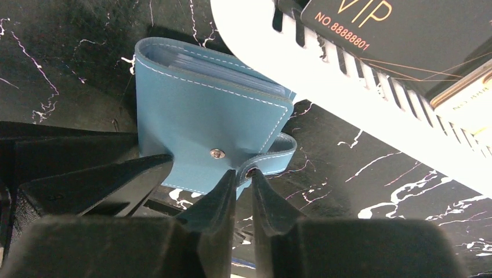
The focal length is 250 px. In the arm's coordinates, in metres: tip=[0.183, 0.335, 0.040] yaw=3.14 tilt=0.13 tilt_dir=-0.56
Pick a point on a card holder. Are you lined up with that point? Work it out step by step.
Card holder: at (214, 110)
Where the gripper would land: (247, 144)
Error right in the picture ≈ -0.013 m
Error up in the picture ≈ 0.047 m
Picture right, in the arm's axes = (cos(yaw), sin(yaw)) = (cos(3.14), sin(3.14)) = (-1.000, 0.002)
Picture up, in the arm's axes = (-sin(yaw), cos(yaw)) = (-0.002, -1.000)
Move = error right * picture right + error up * picture up = -0.013 * (-1.000, 0.002) + 0.047 * (-0.002, -1.000) = (0.013, -0.047) m
Goal = tip + move = (0.183, 0.335) + (0.013, -0.047) = (0.196, 0.288) m
Length of the move = sqrt(0.013^2 + (-0.047)^2) = 0.049 m
Lined up (within 0.02 m)? 0.049 >= 0.02, so no
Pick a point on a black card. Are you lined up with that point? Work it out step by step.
Black card: at (420, 40)
Where the gripper would land: (247, 144)
Error right in the picture ≈ 0.065 m
Error up in the picture ≈ 0.081 m
Picture right, in the arm's axes = (cos(yaw), sin(yaw)) = (cos(3.14), sin(3.14)) = (-1.000, 0.002)
Picture up, in the arm's axes = (-sin(yaw), cos(yaw)) = (-0.002, -1.000)
Move = error right * picture right + error up * picture up = 0.065 * (-1.000, 0.002) + 0.081 * (-0.002, -1.000) = (-0.065, -0.081) m
Goal = tip + move = (0.183, 0.335) + (-0.065, -0.081) = (0.118, 0.254) m
Length of the move = sqrt((-0.065)^2 + (-0.081)^2) = 0.104 m
Lined up (within 0.02 m)? 0.104 >= 0.02, so no
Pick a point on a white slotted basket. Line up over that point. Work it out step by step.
White slotted basket: at (391, 113)
Where the gripper would land: (247, 144)
Error right in the picture ≈ 0.055 m
Error up in the picture ≈ 0.063 m
Picture right, in the arm's axes = (cos(yaw), sin(yaw)) = (cos(3.14), sin(3.14)) = (-1.000, 0.002)
Picture up, in the arm's axes = (-sin(yaw), cos(yaw)) = (-0.002, -1.000)
Move = error right * picture right + error up * picture up = 0.055 * (-1.000, 0.002) + 0.063 * (-0.002, -1.000) = (-0.055, -0.063) m
Goal = tip + move = (0.183, 0.335) + (-0.055, -0.063) = (0.128, 0.272) m
Length of the move = sqrt((-0.055)^2 + (-0.063)^2) = 0.084 m
Lined up before the move (within 0.02 m)? 0.084 >= 0.02, so no
